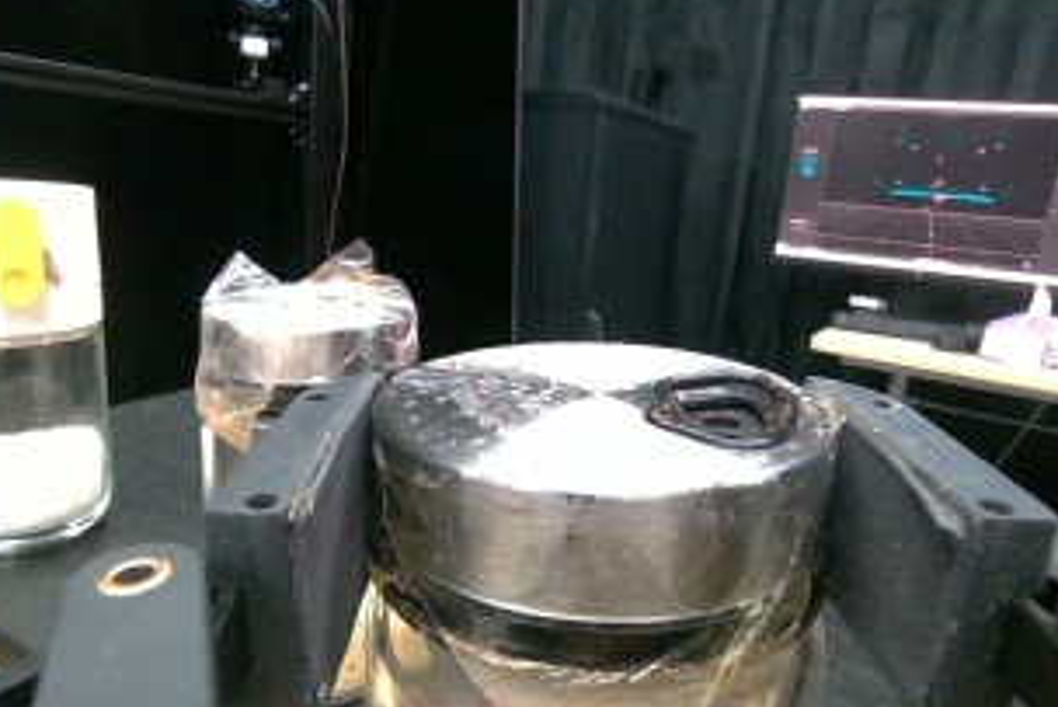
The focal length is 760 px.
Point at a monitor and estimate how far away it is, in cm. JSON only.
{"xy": [941, 189], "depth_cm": 154.8}
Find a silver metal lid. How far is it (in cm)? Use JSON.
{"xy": [610, 471], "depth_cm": 6.3}
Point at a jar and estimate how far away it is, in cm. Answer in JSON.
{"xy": [593, 534], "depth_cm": 6.0}
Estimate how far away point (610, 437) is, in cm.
7.0
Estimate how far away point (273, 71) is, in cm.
134.8
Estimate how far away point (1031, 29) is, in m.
1.622
